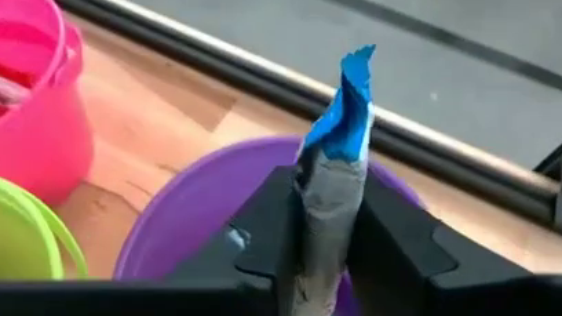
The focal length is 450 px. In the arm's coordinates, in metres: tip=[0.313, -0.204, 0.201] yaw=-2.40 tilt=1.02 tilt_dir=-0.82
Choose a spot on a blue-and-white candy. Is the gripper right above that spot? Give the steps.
Blue-and-white candy: at (338, 166)
Spot straight below the gripper: (327, 190)
Error right in the picture ~ -0.001 m
Error up in the picture ~ -0.010 m, ignoring height (the point only appears above the landing spot because of the viewpoint)
Picture right, in the arm's axes = (cos(yaw), sin(yaw)) = (cos(-2.40), sin(-2.40)) = (-0.737, -0.675)
Picture up, in the arm's axes = (-sin(yaw), cos(yaw)) = (0.675, -0.737)
Move = error right * picture right + error up * picture up = -0.001 * (-0.737, -0.675) + (-0.010) * (0.675, -0.737) = (-0.006, 0.008) m
New position = tip + move = (0.313, -0.204) + (-0.006, 0.008) = (0.307, -0.196) m
Distance to move = sqrt((-0.006)**2 + 0.008**2) = 0.010 m
Lined up (within 0.02 m)? 0.010 < 0.02, so yes
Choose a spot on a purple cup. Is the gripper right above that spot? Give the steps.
Purple cup: at (190, 218)
Spot straight below the gripper: (327, 190)
Error right in the picture ~ -0.061 m
Error up in the picture ~ 0.045 m, ignoring height (the point only appears below the landing spot because of the viewpoint)
Picture right, in the arm's axes = (cos(yaw), sin(yaw)) = (cos(-2.40), sin(-2.40)) = (-0.737, -0.675)
Picture up, in the arm's axes = (-sin(yaw), cos(yaw)) = (0.675, -0.737)
Move = error right * picture right + error up * picture up = -0.061 * (-0.737, -0.675) + 0.045 * (0.675, -0.737) = (0.075, 0.008) m
New position = tip + move = (0.313, -0.204) + (0.075, 0.008) = (0.388, -0.196) m
Distance to move = sqrt(0.075**2 + 0.008**2) = 0.075 m
Lined up (within 0.02 m)? 0.075 >= 0.02, so no
